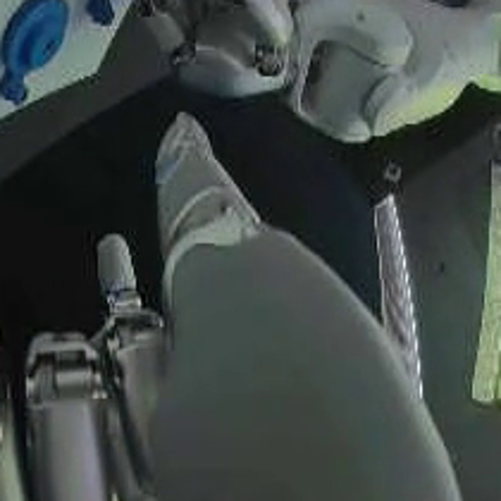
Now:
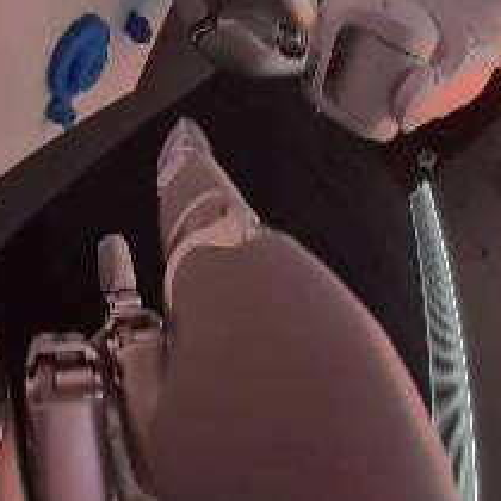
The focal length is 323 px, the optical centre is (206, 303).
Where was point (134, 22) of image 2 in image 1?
[96, 2]
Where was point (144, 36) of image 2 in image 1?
[106, 18]
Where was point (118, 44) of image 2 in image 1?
[78, 23]
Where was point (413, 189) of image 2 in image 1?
[378, 201]
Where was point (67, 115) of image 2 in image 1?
[20, 93]
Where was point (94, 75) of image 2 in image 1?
[50, 52]
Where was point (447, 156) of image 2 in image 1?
[412, 171]
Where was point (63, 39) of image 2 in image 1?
[17, 14]
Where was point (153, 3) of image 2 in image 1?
out of view
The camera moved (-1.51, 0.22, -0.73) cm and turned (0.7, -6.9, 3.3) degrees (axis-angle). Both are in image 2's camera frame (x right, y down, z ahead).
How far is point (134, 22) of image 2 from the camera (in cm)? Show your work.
In image 1: (96, 2)
Lens distortion: too large to triangulate
Depth ≈ 25.4 cm
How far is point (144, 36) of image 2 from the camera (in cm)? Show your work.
In image 1: (106, 18)
Lens distortion: too large to triangulate
Depth ≈ 26.2 cm
